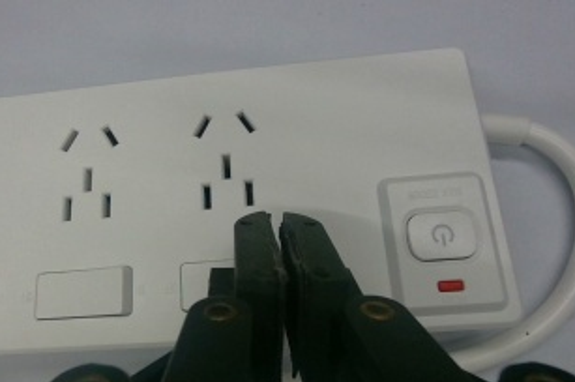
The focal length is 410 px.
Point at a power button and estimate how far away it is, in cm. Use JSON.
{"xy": [442, 236], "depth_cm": 10.9}
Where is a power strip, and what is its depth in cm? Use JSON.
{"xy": [45, 206], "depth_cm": 12.7}
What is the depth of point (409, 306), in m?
0.107
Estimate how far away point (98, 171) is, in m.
0.128
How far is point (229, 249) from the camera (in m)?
0.117
